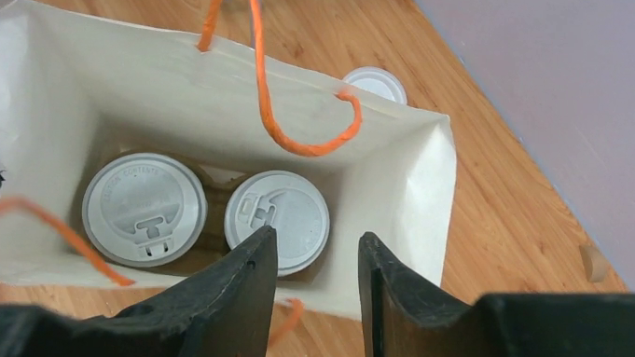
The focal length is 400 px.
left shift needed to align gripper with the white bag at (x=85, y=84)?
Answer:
Yes
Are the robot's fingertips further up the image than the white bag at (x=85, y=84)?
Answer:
No
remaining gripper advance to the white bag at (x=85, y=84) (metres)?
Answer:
About 0.129 m
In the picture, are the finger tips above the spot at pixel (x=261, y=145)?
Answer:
No
